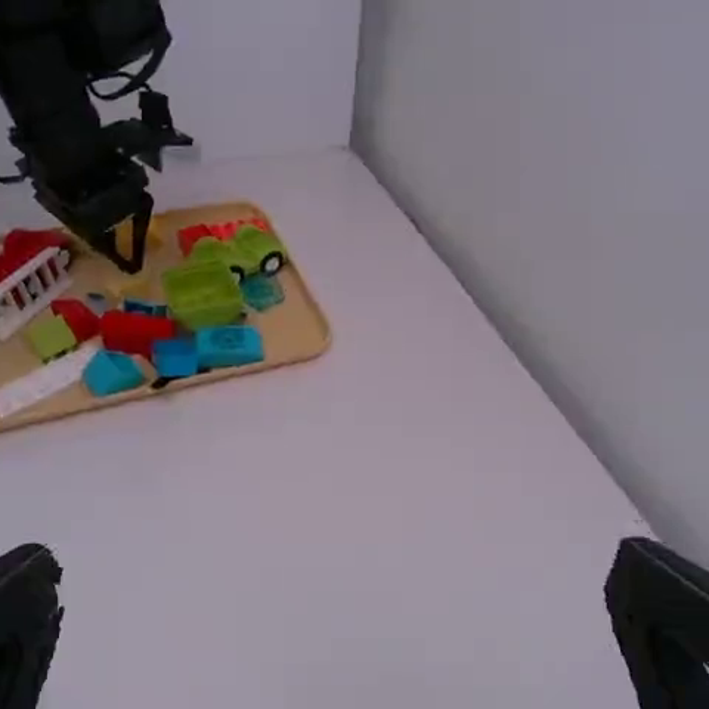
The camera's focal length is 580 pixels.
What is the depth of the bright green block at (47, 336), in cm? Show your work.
Real span ≈ 3.5 cm
Opposite edges: (30, 346), (68, 326)
Apparent span = √((68 - 30)² + (346 - 326)²) = 43 px
Depth = focal length · real span / apparent span = 580 · 3.5 / 43 = 47.2 cm
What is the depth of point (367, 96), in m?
0.81
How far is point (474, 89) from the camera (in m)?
0.58
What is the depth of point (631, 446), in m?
0.48
